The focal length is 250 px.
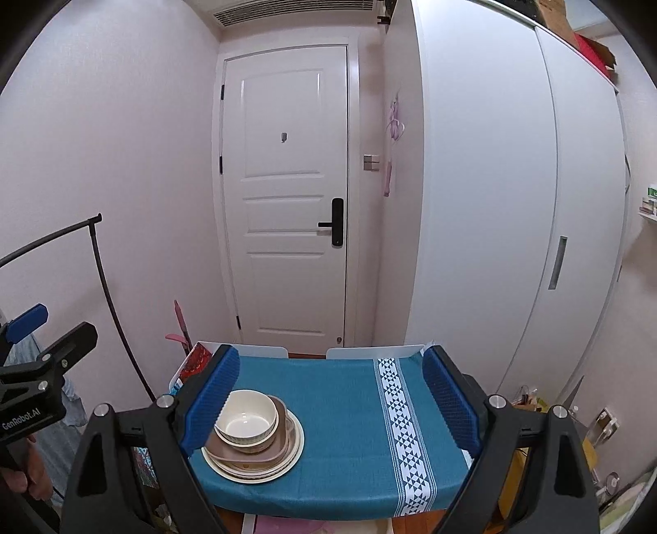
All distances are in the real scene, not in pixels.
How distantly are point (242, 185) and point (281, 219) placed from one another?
1.033 feet

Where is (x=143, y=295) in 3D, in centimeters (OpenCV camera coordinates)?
(-76.5, 4.8, 86.3)

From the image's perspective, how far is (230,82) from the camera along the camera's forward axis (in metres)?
1.04

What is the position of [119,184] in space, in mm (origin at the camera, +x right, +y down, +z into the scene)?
(-744, -358, 629)

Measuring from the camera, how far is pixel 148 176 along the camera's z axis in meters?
0.78

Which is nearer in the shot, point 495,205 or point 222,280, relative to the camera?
point 495,205

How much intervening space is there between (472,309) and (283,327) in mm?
1341

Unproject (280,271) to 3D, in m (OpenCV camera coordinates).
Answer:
(-0.292, -0.079, 1.591)

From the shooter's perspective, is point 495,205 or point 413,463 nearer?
point 413,463

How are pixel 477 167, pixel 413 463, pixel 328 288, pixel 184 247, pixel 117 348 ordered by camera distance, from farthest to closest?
1. pixel 328 288
2. pixel 184 247
3. pixel 117 348
4. pixel 477 167
5. pixel 413 463

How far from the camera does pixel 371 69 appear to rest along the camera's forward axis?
3.186 feet

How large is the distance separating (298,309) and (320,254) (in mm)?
426

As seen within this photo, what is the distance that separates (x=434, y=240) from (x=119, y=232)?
3.453ft

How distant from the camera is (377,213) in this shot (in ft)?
4.48

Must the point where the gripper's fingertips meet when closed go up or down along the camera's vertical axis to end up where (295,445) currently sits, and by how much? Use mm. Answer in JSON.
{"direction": "down", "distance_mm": 253}

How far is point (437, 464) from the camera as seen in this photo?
0.36 meters

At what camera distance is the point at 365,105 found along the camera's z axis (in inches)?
42.62

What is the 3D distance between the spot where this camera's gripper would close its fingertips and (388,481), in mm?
399

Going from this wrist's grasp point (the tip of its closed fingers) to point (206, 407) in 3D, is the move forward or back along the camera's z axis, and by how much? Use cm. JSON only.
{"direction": "back", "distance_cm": 5.1}

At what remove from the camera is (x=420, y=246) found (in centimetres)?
65.0

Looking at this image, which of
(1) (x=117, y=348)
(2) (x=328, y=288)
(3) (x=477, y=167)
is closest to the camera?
(3) (x=477, y=167)

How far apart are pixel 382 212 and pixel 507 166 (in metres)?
0.86

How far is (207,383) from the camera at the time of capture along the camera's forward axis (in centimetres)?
8.3

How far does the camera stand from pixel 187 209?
44.01 inches

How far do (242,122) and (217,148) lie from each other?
0.21 metres

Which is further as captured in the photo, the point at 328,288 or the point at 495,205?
the point at 328,288

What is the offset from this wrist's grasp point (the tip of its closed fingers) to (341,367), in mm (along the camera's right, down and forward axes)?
(36, 183, 514)
